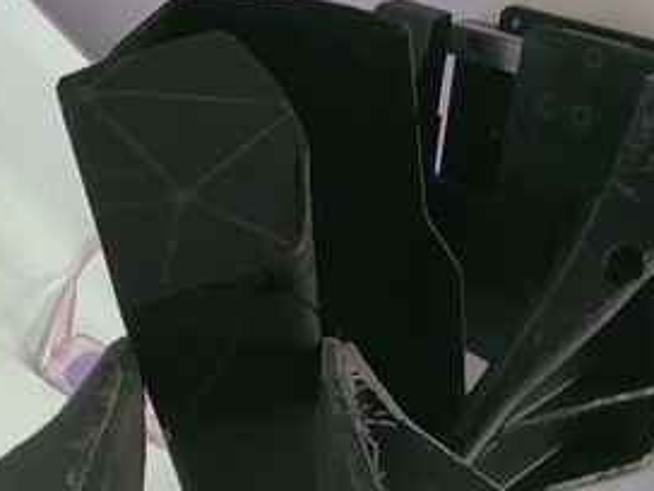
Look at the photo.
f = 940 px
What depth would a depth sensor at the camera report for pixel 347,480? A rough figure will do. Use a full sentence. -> The distance between the lens and pixel 347,480 is 106 mm.
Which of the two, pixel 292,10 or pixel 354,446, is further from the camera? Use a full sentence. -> Between pixel 354,446 and pixel 292,10, the one that lies farther from the camera is pixel 292,10.
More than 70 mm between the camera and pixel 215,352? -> yep
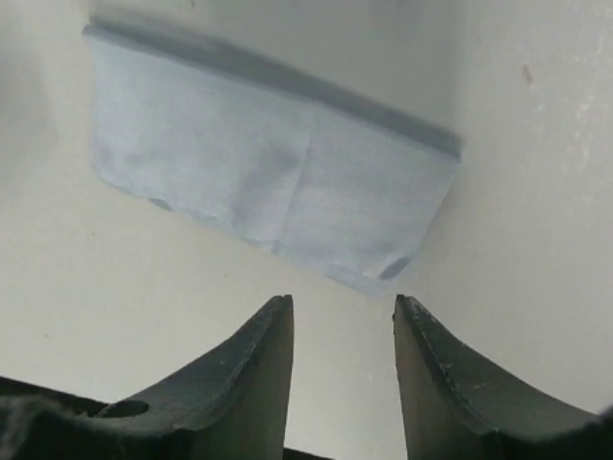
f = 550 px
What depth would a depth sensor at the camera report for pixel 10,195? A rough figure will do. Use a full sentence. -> The distance between the lens and pixel 10,195 is 257 mm.
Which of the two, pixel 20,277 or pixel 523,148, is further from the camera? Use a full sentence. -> Between pixel 523,148 and pixel 20,277, the one that lies farther from the camera is pixel 20,277.
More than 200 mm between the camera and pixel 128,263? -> yep
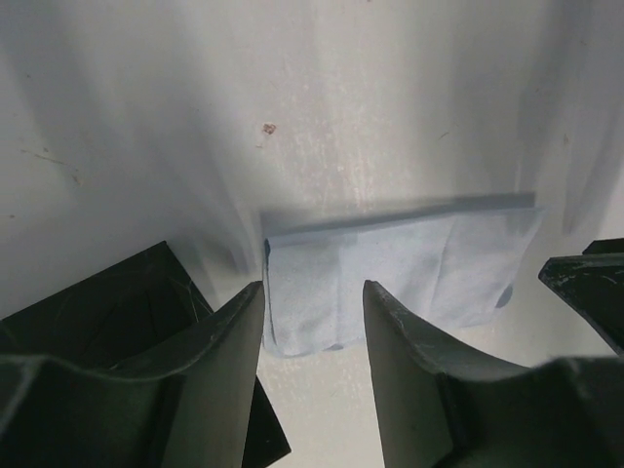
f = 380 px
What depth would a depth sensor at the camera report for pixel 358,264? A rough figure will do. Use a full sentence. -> The distance between the lens and pixel 358,264 is 170 mm.
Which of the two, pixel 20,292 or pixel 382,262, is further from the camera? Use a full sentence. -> Between pixel 382,262 and pixel 20,292, the one that lies farther from the camera is pixel 382,262.
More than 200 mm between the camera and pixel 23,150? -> nope
